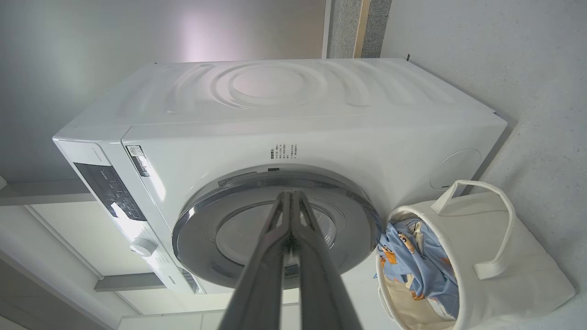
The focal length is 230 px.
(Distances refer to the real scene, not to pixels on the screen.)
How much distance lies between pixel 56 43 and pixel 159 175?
4.021ft

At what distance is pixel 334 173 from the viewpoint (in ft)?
1.45

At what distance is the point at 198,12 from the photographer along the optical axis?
105.0cm

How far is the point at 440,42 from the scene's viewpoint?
2.019 ft

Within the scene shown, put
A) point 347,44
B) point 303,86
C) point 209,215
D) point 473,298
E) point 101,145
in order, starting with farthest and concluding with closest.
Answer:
point 347,44 > point 303,86 > point 209,215 > point 101,145 > point 473,298

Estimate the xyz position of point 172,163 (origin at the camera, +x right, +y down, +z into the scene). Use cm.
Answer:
(-21.2, -0.1, 40.4)

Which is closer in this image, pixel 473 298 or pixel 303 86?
pixel 473 298

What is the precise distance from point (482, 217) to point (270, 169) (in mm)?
404

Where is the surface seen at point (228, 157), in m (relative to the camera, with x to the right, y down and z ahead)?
(-0.112, -0.011, 0.407)

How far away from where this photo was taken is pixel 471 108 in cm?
45.7

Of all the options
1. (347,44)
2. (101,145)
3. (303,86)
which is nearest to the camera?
(101,145)

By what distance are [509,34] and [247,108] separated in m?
0.55

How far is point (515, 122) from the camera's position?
43.3 centimetres

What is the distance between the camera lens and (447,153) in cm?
45.3

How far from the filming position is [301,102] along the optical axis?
0.47 m

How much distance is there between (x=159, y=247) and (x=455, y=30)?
975mm

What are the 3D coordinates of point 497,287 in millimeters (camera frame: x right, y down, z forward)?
(321, 192, 332)

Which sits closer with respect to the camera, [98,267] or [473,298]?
[473,298]

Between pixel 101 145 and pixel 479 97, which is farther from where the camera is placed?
pixel 479 97

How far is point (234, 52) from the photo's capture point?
1.18m

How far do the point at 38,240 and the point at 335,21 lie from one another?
2255mm

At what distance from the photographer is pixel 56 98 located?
117.3cm

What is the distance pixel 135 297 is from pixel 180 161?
94.93 inches
